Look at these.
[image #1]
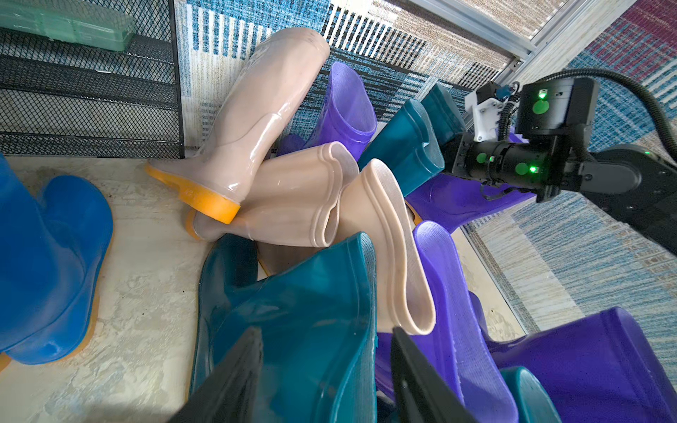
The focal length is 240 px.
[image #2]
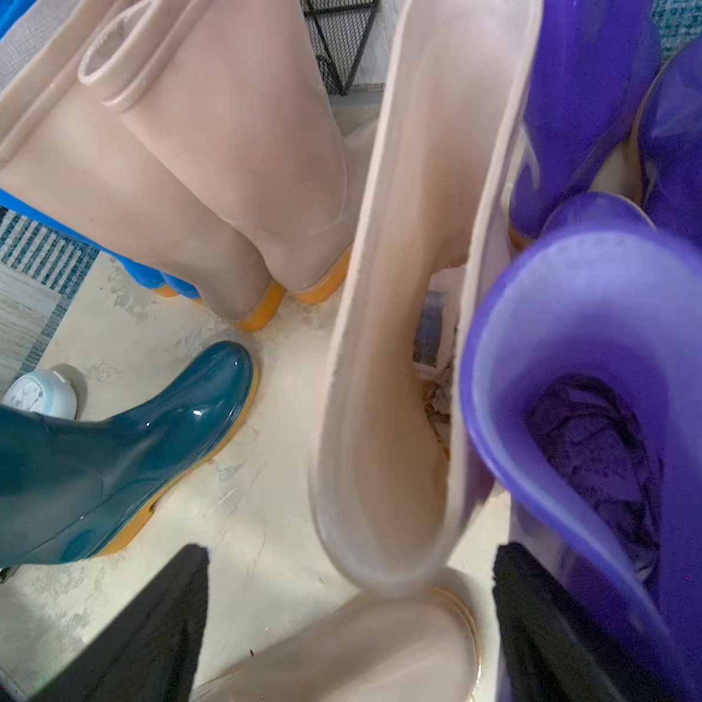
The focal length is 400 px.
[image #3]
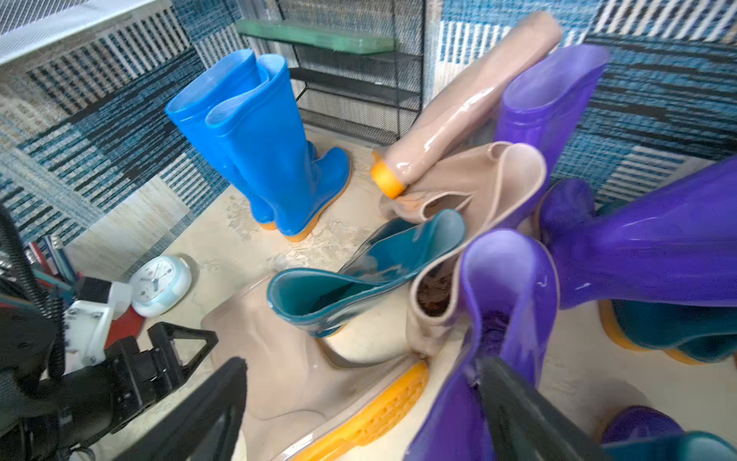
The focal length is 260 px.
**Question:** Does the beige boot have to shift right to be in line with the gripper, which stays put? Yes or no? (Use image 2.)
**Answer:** yes

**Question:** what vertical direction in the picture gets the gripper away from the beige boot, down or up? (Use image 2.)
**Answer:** down

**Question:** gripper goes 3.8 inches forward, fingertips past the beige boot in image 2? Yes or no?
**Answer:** no

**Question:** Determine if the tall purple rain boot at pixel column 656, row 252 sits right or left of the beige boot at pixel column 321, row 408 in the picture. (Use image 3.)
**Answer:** right

